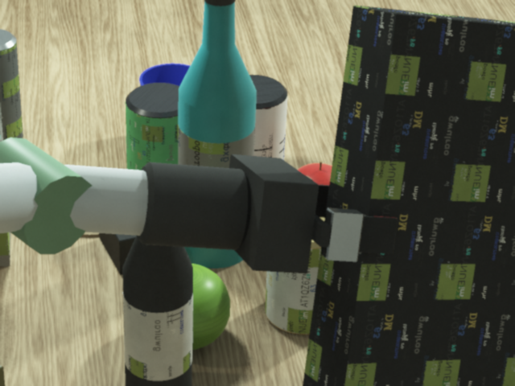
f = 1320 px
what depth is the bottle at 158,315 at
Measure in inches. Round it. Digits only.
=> 44
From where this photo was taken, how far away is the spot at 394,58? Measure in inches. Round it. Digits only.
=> 33
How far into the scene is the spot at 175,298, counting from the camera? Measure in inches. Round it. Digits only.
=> 44
